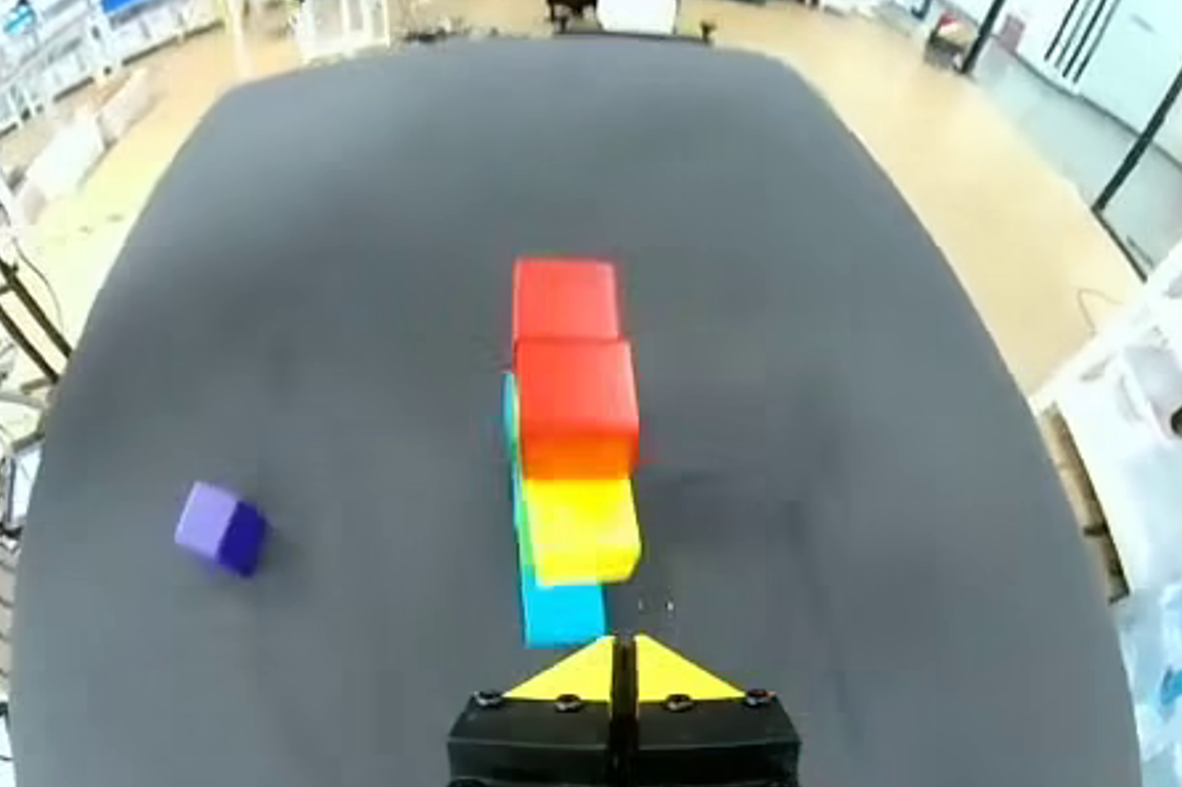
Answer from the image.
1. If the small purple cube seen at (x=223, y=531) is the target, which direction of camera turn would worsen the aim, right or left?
Right
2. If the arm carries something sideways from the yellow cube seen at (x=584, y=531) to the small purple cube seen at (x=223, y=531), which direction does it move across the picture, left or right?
Left
